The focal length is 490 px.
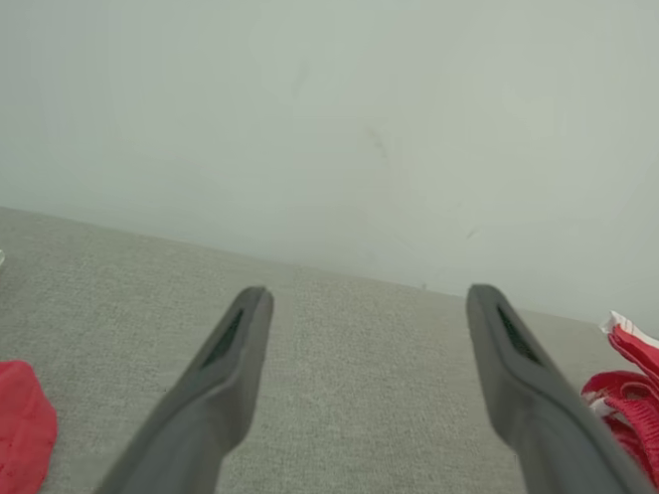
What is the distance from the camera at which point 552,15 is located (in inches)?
20.38

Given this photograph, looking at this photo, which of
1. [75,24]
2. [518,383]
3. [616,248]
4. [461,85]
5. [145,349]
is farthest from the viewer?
[616,248]

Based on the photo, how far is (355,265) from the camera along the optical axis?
64.2cm

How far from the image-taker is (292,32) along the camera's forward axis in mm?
505

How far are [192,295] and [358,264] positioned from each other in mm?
340

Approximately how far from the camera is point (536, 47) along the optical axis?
0.531 metres

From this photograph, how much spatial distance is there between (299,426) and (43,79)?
1.520 ft

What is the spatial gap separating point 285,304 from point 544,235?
0.443 metres

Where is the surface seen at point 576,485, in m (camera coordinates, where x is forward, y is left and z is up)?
(0.061, -0.031, -0.030)

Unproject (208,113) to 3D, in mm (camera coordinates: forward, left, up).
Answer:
(536, 132, 145)

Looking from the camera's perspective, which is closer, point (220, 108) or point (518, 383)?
point (518, 383)

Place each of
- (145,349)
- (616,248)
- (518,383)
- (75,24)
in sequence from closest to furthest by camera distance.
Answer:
(518,383) < (145,349) < (75,24) < (616,248)

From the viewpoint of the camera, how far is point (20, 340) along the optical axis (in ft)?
0.827

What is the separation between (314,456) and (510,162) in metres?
0.475

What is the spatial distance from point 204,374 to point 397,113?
1.675ft

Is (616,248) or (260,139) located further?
(616,248)

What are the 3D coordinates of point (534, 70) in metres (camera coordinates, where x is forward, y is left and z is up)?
(0.544, -0.234, 0.203)

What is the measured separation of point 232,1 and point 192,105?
11.5 centimetres

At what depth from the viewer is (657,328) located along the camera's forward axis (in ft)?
2.460

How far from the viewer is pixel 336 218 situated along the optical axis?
1.995 ft

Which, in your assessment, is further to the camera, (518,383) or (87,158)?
(87,158)

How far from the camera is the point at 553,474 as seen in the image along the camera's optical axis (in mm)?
65

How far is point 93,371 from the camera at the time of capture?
0.806 ft
